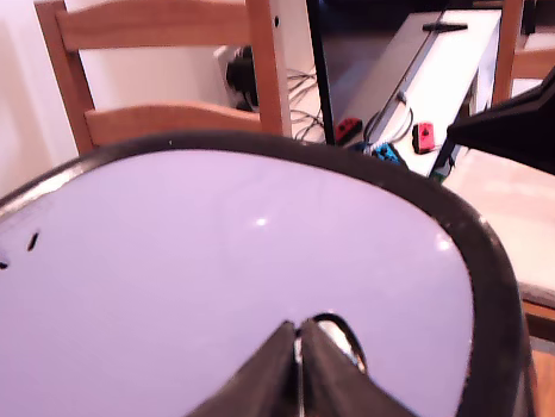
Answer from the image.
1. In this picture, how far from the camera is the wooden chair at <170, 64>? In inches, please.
38.5 inches.
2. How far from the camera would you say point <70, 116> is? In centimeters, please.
74.1 centimeters.
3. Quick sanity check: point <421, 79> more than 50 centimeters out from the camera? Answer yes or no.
Yes.
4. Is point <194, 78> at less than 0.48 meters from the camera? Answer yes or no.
No.
